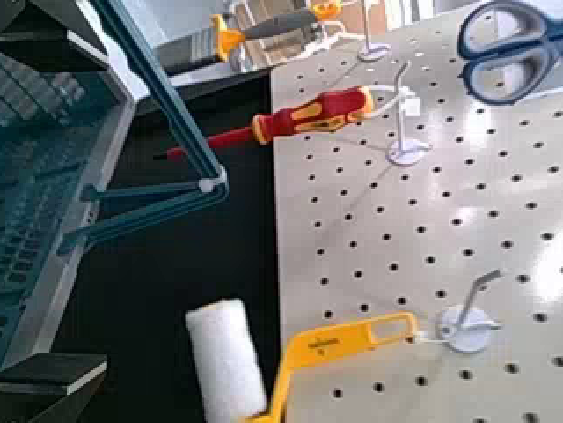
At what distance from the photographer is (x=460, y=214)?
31.0cm

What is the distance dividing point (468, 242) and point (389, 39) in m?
0.300

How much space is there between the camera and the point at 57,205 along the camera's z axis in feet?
0.983

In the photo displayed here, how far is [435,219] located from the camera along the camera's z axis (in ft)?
1.031

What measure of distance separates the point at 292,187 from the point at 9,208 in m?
0.246

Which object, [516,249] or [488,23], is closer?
[516,249]

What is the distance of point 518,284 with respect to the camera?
265mm

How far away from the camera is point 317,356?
27.0 cm

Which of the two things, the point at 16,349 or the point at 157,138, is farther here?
the point at 157,138

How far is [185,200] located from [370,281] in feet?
0.513

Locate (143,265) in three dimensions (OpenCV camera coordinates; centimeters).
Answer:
(-14.7, 5.8, 41.2)

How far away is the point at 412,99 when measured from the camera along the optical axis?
1.008 feet

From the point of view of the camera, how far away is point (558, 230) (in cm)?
27.6

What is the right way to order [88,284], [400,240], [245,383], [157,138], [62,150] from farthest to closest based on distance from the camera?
[157,138] → [88,284] → [62,150] → [400,240] → [245,383]

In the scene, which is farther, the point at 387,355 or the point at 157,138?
the point at 157,138

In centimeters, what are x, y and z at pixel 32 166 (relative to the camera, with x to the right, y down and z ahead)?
(-22.4, -4.1, 34.9)

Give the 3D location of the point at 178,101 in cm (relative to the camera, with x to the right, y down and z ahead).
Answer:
(-5.4, -5.8, 20.3)

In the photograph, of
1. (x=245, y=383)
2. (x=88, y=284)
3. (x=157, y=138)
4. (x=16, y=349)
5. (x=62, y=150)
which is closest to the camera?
(x=16, y=349)

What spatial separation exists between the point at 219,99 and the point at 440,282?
0.406 metres

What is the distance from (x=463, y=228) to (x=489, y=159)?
7.5 cm

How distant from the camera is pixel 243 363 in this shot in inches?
10.38

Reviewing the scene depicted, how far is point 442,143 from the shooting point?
1.167 feet

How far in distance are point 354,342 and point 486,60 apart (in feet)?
0.737
